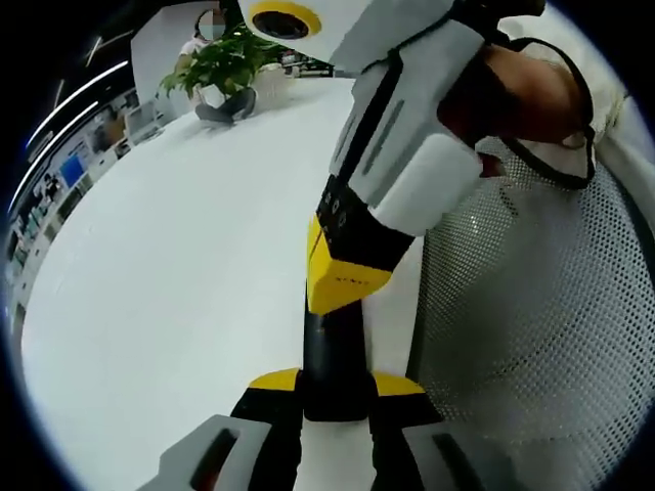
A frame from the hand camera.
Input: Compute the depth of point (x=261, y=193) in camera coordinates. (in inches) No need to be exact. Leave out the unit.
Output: 9
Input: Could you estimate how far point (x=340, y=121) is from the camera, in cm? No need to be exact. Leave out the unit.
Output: 38
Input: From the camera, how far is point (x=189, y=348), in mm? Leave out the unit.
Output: 128
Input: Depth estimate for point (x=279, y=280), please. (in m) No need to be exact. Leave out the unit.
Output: 0.17
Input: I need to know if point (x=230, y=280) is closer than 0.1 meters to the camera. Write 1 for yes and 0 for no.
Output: 0
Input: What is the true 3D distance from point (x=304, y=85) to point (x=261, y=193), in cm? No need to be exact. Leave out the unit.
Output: 93
